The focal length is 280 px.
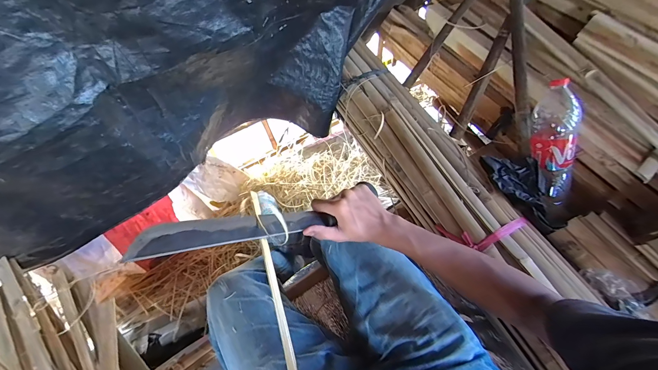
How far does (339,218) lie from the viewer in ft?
1.501

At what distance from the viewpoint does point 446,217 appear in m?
0.610

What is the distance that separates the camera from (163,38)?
0.482 metres

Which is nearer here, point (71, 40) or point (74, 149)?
point (71, 40)

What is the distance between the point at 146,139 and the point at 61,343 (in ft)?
1.473

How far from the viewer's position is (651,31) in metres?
0.650

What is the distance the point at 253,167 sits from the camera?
1.252 meters

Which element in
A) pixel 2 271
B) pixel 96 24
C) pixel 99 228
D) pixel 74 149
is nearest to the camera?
pixel 96 24

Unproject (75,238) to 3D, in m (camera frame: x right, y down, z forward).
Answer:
(-0.651, 0.137, 0.726)

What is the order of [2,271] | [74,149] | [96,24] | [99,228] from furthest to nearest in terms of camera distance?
[99,228], [2,271], [74,149], [96,24]

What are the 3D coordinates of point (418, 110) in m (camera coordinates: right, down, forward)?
(0.234, -0.194, 0.734)

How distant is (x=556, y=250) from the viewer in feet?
1.866

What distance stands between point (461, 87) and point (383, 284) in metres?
0.615

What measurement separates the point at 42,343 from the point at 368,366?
64.8 centimetres

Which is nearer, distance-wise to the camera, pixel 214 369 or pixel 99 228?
pixel 214 369

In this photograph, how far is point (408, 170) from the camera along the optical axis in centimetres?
66.4

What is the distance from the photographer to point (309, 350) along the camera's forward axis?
0.497 m

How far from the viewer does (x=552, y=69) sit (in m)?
0.706

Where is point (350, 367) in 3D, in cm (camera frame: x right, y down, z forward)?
(3.7, 31.6, 48.8)

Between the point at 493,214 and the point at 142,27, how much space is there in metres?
0.728

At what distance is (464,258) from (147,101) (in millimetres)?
676

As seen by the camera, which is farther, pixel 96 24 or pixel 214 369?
pixel 214 369

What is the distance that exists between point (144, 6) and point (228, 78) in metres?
0.283
